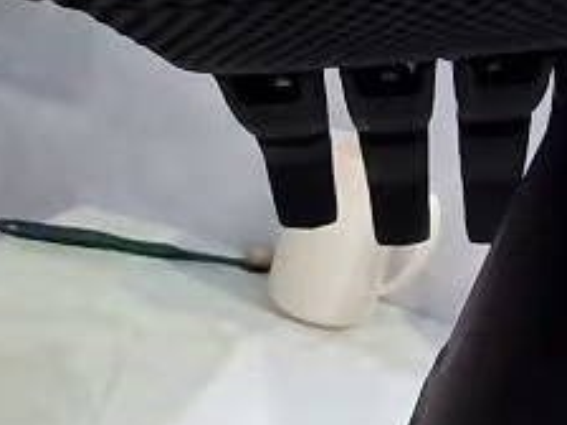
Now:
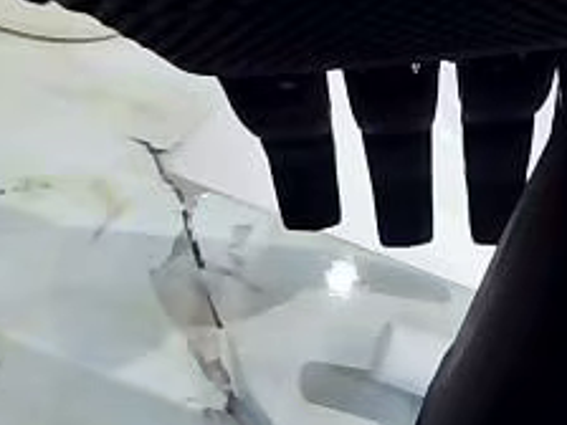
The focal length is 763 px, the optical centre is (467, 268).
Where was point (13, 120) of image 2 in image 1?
out of view
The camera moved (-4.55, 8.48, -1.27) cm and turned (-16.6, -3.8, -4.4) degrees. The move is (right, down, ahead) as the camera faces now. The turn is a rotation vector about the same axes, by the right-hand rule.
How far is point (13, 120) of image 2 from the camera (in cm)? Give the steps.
Match in image 1: out of view, so can't triangulate
Depth by eye ~ 23.2 cm
